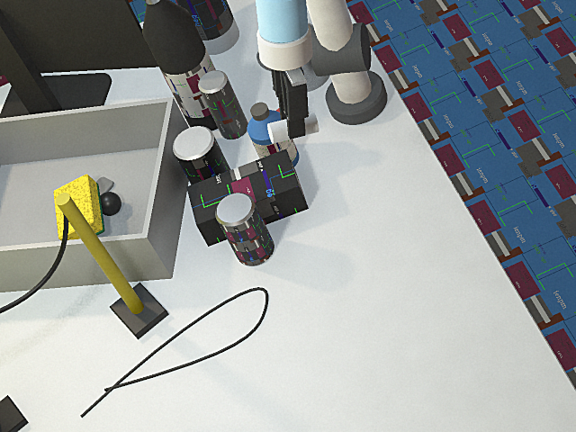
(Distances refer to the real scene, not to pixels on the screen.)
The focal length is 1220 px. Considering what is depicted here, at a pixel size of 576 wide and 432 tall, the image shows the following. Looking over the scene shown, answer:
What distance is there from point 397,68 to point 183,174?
1.174m

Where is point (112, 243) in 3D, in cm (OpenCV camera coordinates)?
(-28.3, 4.4, 196.8)

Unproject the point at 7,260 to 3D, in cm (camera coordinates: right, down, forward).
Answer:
(-46.9, 7.4, 203.7)

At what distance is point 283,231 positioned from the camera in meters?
2.034

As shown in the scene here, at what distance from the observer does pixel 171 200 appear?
206.8 cm

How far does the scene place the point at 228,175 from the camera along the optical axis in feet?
6.743

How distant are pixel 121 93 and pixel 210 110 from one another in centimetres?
28.1

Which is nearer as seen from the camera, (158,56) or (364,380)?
(364,380)

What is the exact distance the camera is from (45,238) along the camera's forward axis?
2.166 m

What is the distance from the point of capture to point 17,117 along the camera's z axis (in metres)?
2.200

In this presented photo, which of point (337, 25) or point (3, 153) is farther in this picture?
point (3, 153)

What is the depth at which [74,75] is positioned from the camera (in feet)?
7.860

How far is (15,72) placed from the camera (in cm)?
224.1

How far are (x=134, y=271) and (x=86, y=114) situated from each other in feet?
1.053

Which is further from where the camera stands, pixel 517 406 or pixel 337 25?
pixel 337 25

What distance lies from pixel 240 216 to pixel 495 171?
1.123m

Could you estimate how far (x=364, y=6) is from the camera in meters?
3.338

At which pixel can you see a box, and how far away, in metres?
[255, 181], 2.030 metres
